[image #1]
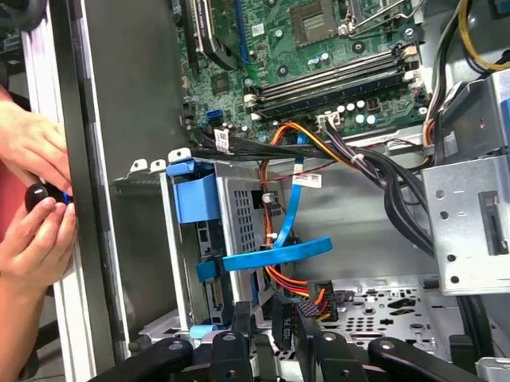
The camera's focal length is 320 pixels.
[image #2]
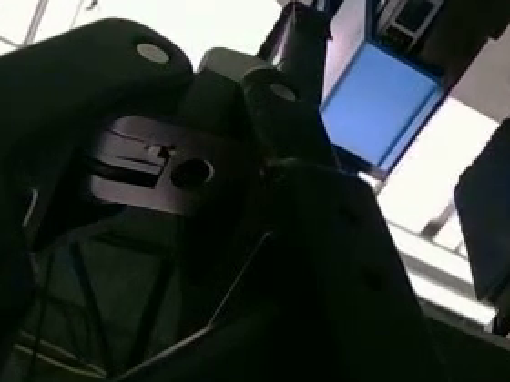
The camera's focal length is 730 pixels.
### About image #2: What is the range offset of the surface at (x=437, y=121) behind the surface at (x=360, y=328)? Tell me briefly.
26.8 centimeters more distance.

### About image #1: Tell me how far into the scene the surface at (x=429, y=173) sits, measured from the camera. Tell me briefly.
About 14.8 centimeters.

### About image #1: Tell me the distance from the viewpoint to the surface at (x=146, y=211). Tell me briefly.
Roughly 27.8 centimeters from the viewpoint.

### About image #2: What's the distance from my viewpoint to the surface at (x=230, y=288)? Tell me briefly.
Somewhere near 9.7 centimeters.

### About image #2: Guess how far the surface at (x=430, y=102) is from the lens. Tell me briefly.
16.1 centimeters, roughly.

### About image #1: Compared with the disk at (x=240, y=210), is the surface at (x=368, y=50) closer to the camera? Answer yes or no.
no

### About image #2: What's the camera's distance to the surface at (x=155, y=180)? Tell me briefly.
The camera is 10.5 centimeters from the surface at (x=155, y=180).

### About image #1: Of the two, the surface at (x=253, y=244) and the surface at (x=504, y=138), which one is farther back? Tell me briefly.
I think the surface at (x=253, y=244).

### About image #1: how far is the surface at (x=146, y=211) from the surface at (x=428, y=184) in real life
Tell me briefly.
Close to 22.0 centimeters.

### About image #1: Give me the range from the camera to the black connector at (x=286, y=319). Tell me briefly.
About 14.7 centimeters.

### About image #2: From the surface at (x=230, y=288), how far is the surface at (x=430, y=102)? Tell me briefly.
Around 8.3 centimeters, point to point.

